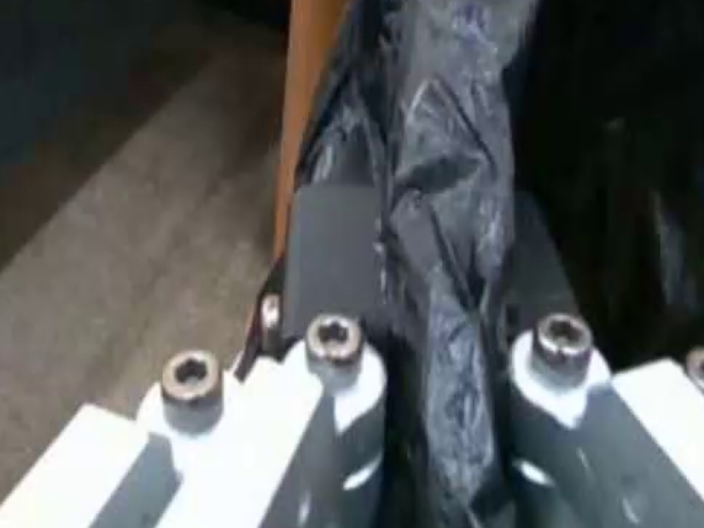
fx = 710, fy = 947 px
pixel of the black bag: (454, 234)
